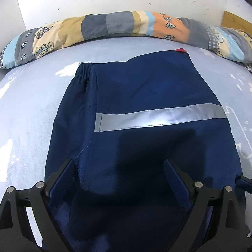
The vector from the navy blue garment at (144, 93) to the rolled patchwork quilt at (125, 25) has a length of 42.1 centimeters.
Between the point at (211, 60) and the light blue bed sheet at (24, 116), the one more in the foreground is the light blue bed sheet at (24, 116).
From the lens, the navy blue garment at (144, 93) is about 15.3 centimeters away.
From the lens, the rolled patchwork quilt at (125, 25) is about 36.1 centimeters away.
